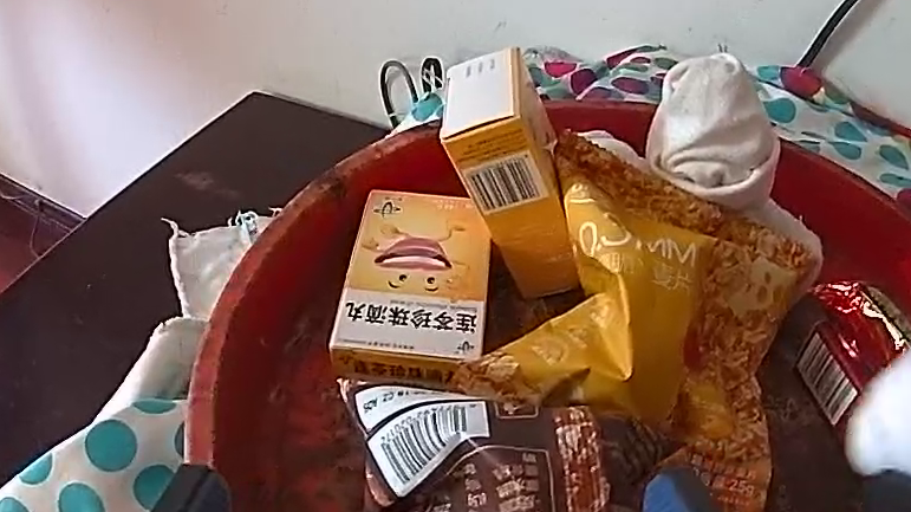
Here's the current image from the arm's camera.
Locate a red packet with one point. (844, 342)
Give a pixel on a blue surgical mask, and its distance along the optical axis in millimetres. can't see any blue surgical mask
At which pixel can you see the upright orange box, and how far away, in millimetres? (507, 170), 255 mm
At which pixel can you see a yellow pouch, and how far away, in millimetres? (625, 312), 221 mm
